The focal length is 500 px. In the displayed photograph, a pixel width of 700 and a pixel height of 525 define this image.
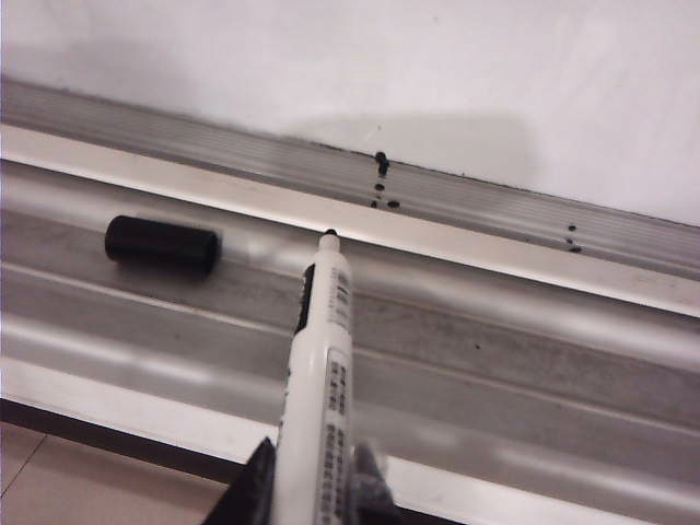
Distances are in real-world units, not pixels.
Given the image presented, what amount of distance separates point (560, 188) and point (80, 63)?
155 mm

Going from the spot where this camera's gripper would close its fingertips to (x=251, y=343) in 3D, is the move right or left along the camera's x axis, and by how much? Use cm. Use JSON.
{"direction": "left", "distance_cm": 2.2}

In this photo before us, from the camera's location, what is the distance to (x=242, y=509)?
78mm

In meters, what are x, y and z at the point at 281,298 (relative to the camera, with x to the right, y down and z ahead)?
(-0.024, 0.012, 0.161)

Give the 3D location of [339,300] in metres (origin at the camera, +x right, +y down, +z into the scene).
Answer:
(-0.004, 0.010, 0.127)

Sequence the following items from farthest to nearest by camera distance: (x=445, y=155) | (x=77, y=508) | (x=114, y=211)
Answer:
1. (x=77, y=508)
2. (x=114, y=211)
3. (x=445, y=155)

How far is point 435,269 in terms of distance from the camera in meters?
0.170

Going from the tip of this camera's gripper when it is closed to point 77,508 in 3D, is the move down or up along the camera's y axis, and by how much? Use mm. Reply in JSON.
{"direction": "down", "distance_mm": 440}

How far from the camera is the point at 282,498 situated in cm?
8.3

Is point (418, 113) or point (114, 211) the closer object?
point (418, 113)

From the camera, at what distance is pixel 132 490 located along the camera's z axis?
99.7 centimetres

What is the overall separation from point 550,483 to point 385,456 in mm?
43

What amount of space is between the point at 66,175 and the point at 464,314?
15.0 cm

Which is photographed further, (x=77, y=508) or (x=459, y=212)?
(x=77, y=508)

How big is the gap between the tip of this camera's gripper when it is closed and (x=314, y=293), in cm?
4.3

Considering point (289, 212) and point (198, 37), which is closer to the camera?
point (198, 37)

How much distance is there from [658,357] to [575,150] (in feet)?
0.248

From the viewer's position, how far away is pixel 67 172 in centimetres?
18.0

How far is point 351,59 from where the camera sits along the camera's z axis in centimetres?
13.9

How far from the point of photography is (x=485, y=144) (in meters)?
0.148

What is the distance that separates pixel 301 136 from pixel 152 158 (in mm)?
53

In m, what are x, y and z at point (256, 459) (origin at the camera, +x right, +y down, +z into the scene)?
(-0.018, 0.035, 0.088)

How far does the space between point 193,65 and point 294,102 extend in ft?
0.106

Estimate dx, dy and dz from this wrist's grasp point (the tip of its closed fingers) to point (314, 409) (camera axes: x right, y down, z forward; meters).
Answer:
(0.001, -0.008, 0.001)

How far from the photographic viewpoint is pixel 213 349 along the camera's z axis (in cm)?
14.4

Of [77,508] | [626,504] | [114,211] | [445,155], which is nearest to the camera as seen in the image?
[626,504]

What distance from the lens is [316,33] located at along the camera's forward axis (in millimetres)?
136
